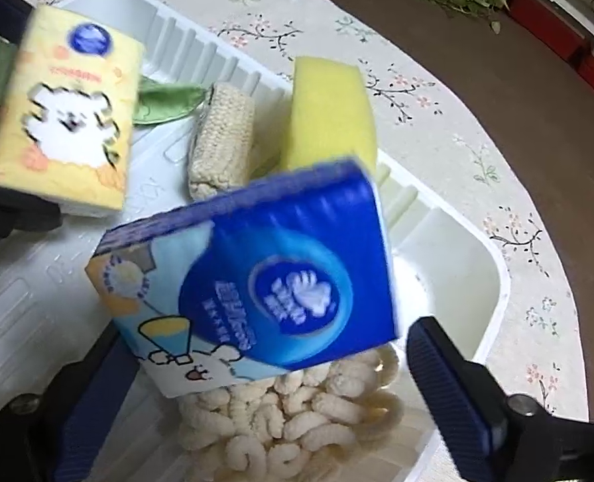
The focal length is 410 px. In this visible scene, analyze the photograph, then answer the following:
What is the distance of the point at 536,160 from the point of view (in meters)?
0.962

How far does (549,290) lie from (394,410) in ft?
0.468

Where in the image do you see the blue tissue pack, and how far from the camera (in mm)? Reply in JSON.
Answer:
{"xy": [263, 279], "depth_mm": 96}

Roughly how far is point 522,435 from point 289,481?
3.04 inches

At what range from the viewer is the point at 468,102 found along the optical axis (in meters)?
0.986

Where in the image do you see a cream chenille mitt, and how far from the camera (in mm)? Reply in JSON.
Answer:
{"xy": [284, 424], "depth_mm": 115}

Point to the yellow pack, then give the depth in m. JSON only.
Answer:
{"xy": [65, 114], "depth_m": 0.118}

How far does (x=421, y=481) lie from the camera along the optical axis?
14.6 cm

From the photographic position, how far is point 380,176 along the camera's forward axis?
6.82 inches

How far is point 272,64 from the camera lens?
0.729ft

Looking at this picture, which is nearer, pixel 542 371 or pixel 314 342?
pixel 314 342

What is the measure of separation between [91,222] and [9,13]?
0.097 metres

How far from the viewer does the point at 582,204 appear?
0.948 metres

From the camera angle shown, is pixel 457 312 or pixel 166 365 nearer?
pixel 166 365

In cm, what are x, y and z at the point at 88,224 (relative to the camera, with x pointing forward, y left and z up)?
(15.8, 8.9, 0.6)

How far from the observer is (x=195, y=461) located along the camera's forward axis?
111 millimetres

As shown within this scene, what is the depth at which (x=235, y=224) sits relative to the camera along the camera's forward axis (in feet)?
0.294

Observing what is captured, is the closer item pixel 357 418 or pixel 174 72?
pixel 357 418

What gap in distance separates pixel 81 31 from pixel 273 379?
0.141 m

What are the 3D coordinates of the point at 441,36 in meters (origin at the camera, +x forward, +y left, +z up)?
(1.099, -0.461, 0.628)
